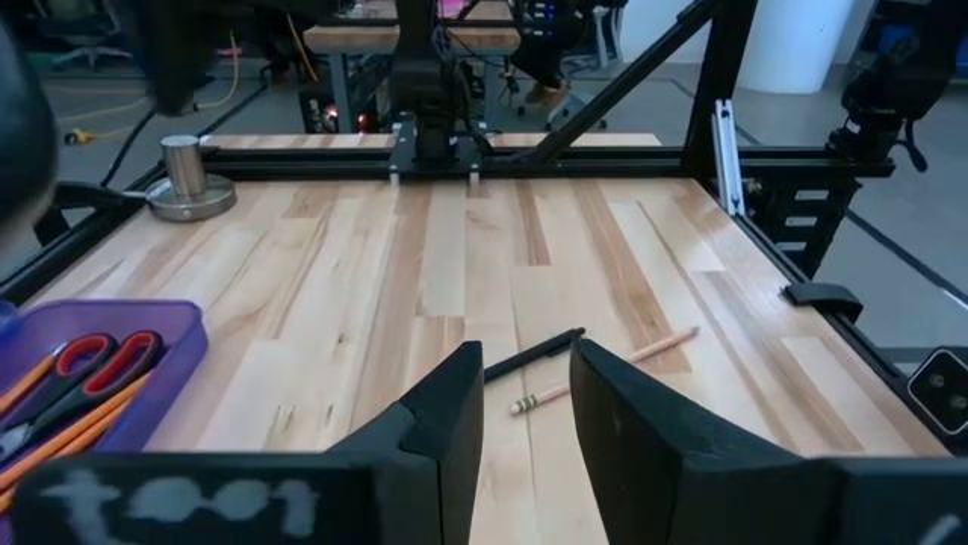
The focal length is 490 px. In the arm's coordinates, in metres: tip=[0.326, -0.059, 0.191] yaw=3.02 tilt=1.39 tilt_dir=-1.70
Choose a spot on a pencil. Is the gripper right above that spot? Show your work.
Pencil: pixel (536, 400)
Going straight down, the gripper lands: below the picture
Gap right in the picture ≈ 0.030 m
Gap up in the picture ≈ 0.176 m
Picture right, in the arm's axes = (cos(yaw), sin(yaw)) = (cos(3.02), sin(3.02)) = (-0.993, 0.121)
Picture up, in the arm's axes = (-sin(yaw), cos(yaw)) = (-0.121, -0.993)
Move = gap right × picture right + gap up × picture up = 0.030 × (-0.993, 0.121) + 0.176 × (-0.121, -0.993) = (-0.051, -0.171) m
New position = tip + move = (0.326, -0.059) + (-0.051, -0.171) = (0.275, -0.230) m
Distance to move = √((-0.051)² + (-0.171)²) = 0.178 m
Lined up (within 0.02 m)? 0.178 ≥ 0.02, so no
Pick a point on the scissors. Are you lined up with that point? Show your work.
Scissors: pixel (99, 365)
Going straight down, the gripper lands: below the picture
Gap right in the picture ≈ -0.296 m
Gap up in the picture ≈ 0.196 m
Picture right, in the arm's axes = (cos(yaw), sin(yaw)) = (cos(3.02), sin(3.02)) = (-0.993, 0.121)
Picture up, in the arm's axes = (-sin(yaw), cos(yaw)) = (-0.121, -0.993)
Move = gap right × picture right + gap up × picture up = -0.296 × (-0.993, 0.121) + 0.196 × (-0.121, -0.993) = (0.270, -0.230) m
New position = tip + move = (0.326, -0.059) + (0.270, -0.230) = (0.596, -0.289) m
Distance to move = √(0.270² + (-0.230)²) = 0.355 m
Lined up (within 0.02 m)? 0.355 ≥ 0.02, so no
